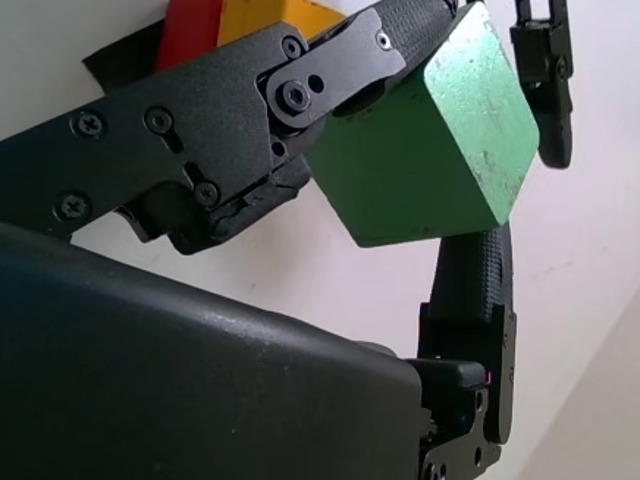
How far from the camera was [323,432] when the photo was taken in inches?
3.03

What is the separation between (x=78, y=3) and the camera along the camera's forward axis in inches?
10.38

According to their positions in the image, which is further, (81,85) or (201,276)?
(201,276)

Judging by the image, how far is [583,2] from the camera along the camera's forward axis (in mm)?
501

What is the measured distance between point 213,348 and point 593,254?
60.8 centimetres

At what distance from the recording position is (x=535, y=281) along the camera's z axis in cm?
52.9

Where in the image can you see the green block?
(429, 148)

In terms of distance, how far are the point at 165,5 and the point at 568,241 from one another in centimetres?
43.8

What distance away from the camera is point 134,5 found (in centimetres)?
27.8

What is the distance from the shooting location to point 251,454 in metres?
0.07

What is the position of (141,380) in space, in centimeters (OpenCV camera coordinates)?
(-1.8, 1.4, 6.1)

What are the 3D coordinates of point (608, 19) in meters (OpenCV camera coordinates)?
(0.282, -0.216, 0.533)

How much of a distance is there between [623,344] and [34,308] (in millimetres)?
665

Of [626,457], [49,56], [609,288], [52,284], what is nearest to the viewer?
[52,284]

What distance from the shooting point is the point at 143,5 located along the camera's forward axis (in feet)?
0.92

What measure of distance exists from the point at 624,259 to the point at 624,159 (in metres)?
0.12

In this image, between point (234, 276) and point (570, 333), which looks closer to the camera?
point (234, 276)

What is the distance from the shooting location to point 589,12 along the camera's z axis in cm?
50.9
